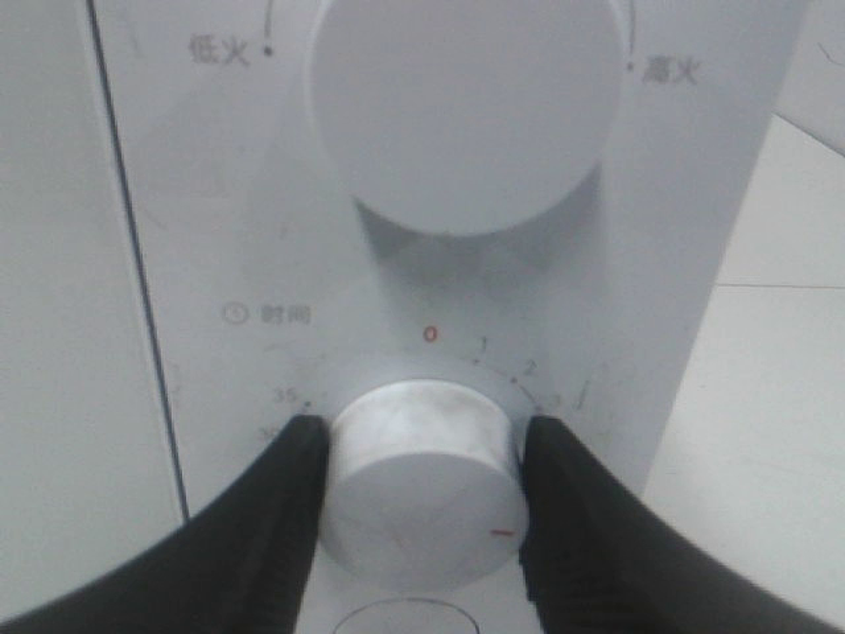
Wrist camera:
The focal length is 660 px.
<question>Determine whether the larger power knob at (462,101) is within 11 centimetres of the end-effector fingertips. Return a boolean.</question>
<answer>true</answer>
